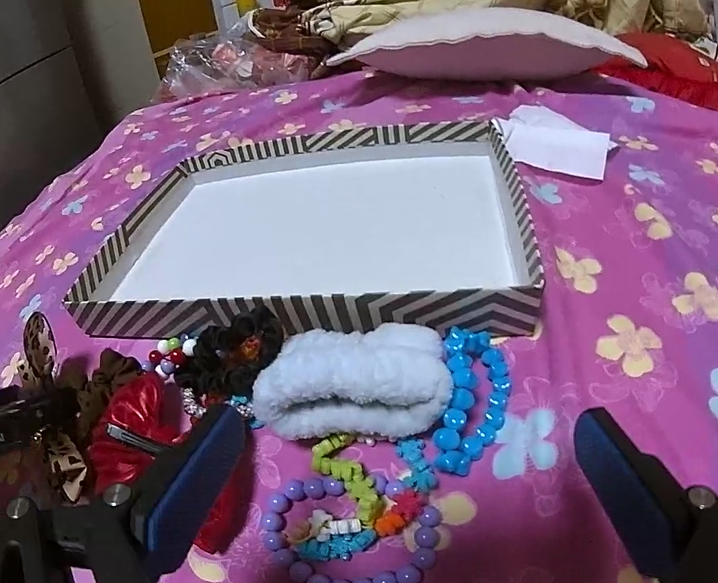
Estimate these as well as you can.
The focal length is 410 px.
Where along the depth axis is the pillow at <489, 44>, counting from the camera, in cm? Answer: roughly 43.6 cm
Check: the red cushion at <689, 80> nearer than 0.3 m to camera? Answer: nope
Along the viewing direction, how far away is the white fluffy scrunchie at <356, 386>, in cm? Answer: roughly 15.6 cm
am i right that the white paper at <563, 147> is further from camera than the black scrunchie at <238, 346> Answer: yep
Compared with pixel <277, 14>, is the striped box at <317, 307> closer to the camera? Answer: yep
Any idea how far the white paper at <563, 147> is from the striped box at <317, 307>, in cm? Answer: roughly 27.1 cm
